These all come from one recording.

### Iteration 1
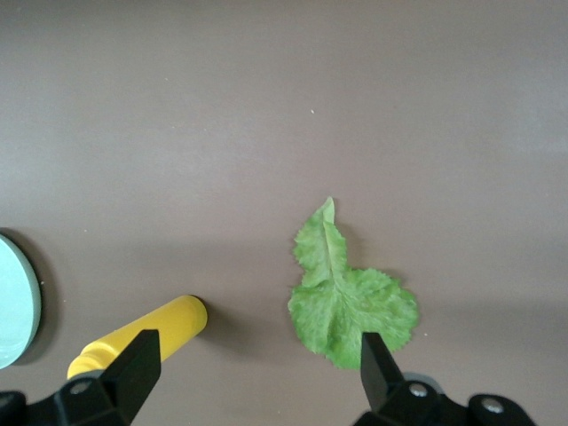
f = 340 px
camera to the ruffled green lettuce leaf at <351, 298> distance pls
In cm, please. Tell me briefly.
About 34.3 centimeters from the camera.

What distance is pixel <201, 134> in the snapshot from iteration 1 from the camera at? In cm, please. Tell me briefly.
37.8 centimeters or so.


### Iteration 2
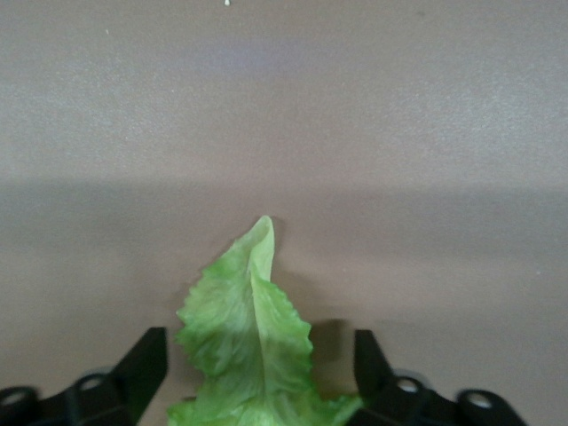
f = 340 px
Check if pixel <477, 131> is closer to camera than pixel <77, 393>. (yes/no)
No

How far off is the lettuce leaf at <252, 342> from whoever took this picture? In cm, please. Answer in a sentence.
It's roughly 15.2 centimeters from the lens.

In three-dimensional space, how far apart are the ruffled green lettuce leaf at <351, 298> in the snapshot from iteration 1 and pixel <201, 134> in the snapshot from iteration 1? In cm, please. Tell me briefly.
About 23.6 centimeters apart.


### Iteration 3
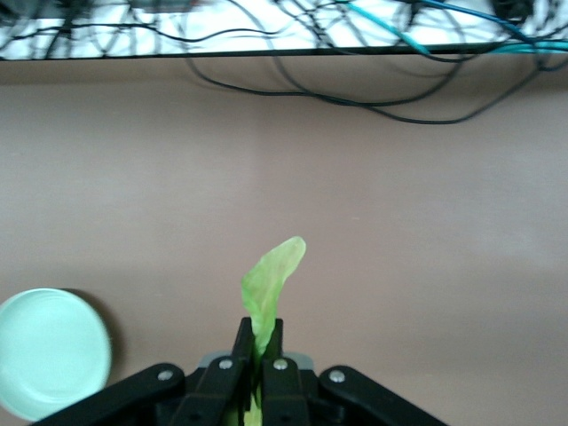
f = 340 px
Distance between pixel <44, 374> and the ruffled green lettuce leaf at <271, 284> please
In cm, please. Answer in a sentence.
It comes to 57.6 centimeters.


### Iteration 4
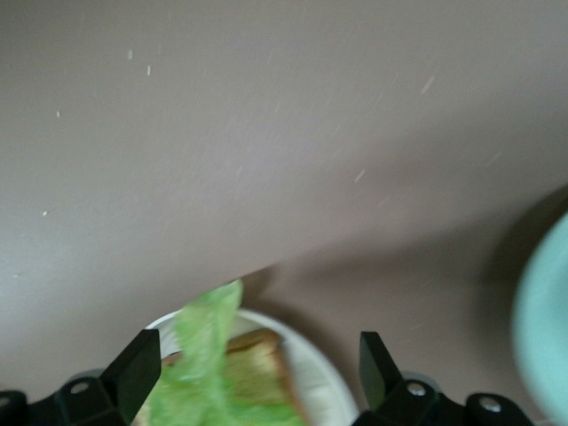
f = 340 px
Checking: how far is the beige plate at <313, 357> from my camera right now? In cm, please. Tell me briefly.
Close to 24.6 centimeters.

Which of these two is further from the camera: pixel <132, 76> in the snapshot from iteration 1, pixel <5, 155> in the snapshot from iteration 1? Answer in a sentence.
That would be pixel <5, 155> in the snapshot from iteration 1.

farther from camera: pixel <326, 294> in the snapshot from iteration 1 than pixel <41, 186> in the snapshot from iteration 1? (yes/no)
No

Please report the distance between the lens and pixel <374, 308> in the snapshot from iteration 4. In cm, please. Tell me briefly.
Somewhere near 24.9 centimeters.

